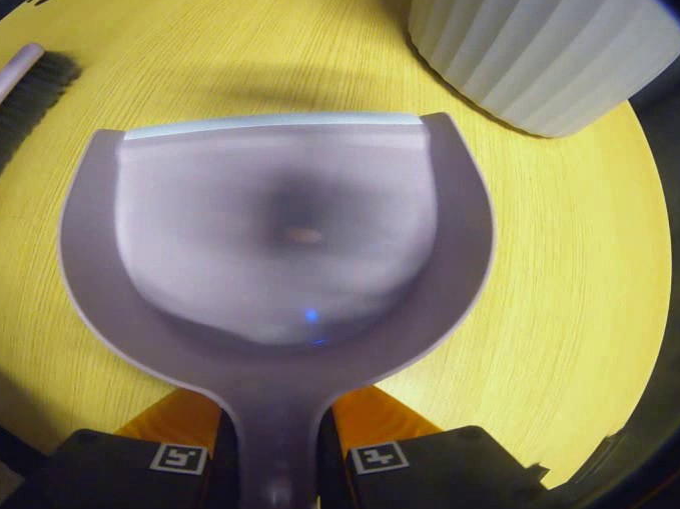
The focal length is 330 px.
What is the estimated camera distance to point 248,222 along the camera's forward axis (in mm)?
153

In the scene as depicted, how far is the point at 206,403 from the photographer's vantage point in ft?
0.33

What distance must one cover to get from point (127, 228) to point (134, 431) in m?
0.12

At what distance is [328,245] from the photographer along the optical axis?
6.20 inches

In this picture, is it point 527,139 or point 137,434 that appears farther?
point 527,139

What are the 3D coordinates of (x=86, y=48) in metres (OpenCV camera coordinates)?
(-0.220, -0.214, 0.162)

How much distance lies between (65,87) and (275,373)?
28.7 cm

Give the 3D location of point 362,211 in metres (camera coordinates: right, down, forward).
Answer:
(0.012, -0.024, 0.161)

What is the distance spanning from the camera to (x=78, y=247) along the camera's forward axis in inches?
4.44

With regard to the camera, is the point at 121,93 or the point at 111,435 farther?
the point at 121,93

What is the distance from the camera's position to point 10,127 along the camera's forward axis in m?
0.13

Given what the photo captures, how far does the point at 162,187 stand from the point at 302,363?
0.403 ft

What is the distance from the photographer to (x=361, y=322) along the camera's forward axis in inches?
6.05

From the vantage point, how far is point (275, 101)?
0.585 ft

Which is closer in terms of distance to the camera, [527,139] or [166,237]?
[166,237]

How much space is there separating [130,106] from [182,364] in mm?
191

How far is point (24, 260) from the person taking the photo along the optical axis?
13.2cm

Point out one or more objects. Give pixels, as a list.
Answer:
- bin (535, 40)
